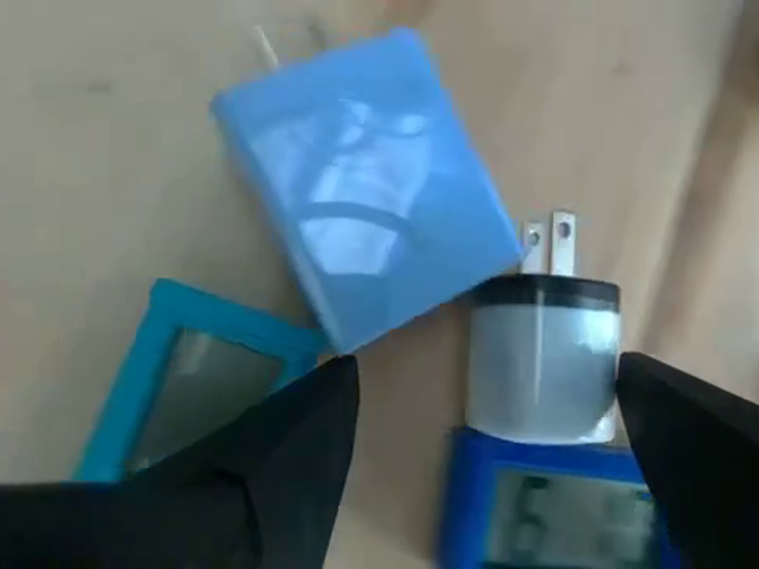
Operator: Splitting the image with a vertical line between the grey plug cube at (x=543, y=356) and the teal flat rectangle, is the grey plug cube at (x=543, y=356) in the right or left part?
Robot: right
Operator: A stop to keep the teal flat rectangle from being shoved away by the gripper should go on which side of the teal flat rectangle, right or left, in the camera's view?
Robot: left
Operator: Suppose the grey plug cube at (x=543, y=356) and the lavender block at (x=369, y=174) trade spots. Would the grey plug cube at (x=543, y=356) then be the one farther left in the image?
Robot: yes
